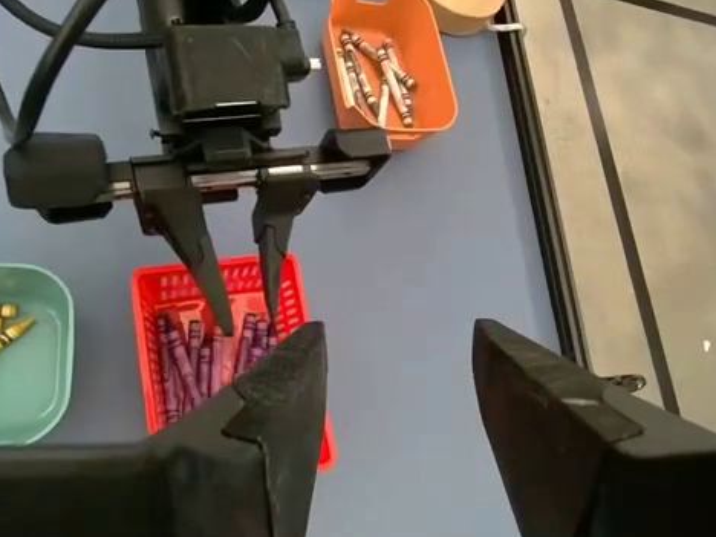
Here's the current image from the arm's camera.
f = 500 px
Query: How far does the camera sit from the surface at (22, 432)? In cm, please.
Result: 30.7 cm
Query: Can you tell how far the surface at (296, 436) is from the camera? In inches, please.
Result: 2.8 in
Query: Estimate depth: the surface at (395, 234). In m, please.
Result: 0.469 m
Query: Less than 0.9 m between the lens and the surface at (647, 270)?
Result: no
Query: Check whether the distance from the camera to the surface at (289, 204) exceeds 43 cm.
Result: no
